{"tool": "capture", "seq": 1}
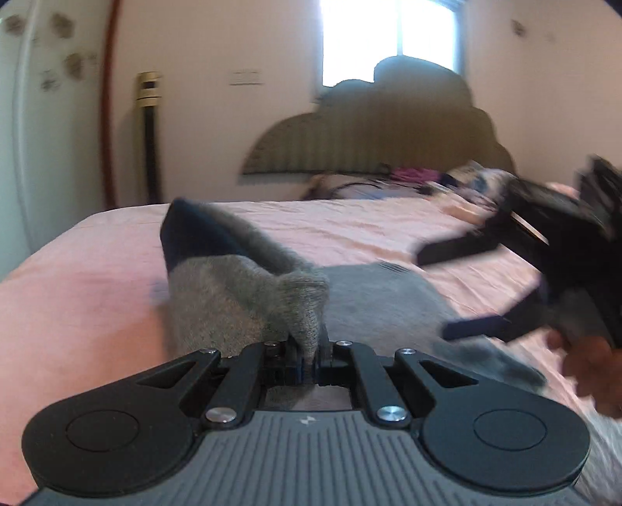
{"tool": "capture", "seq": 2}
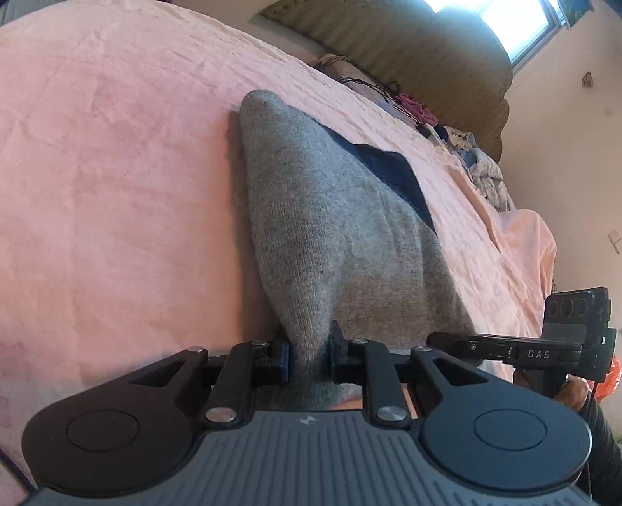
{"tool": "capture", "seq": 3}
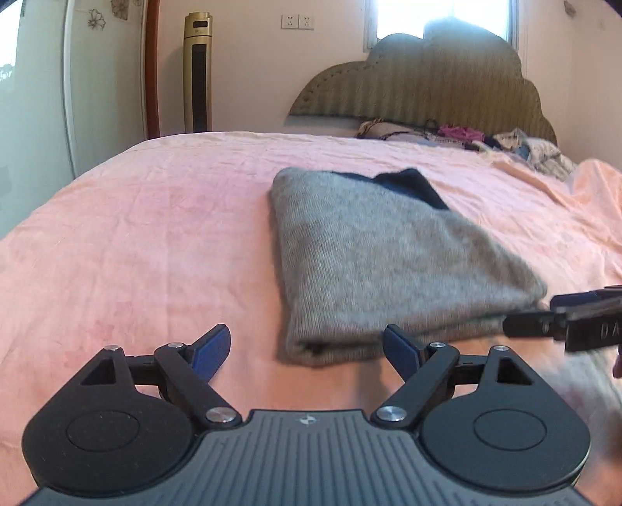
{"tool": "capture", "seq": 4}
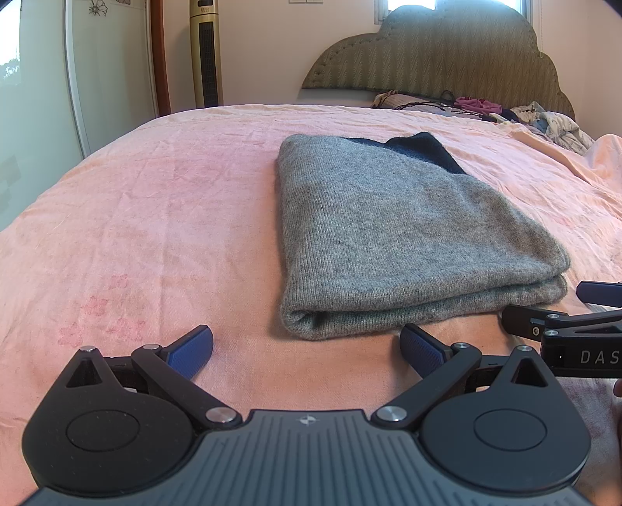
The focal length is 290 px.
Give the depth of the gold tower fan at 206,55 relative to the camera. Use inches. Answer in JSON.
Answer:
{"value_in": 36.4}
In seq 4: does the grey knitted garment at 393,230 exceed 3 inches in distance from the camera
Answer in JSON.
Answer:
{"value": true}
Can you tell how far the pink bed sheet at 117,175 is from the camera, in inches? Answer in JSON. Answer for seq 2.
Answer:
{"value_in": 5.5}
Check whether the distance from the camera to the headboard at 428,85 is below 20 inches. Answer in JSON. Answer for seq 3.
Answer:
{"value": false}
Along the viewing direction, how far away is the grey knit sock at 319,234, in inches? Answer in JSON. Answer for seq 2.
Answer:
{"value_in": 5.9}
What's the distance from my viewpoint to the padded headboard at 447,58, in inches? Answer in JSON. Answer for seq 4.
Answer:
{"value_in": 43.3}
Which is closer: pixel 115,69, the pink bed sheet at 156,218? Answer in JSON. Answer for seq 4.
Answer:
{"value": "pink bed sheet at 156,218"}
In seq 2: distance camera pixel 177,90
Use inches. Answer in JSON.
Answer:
{"value_in": 8.6}
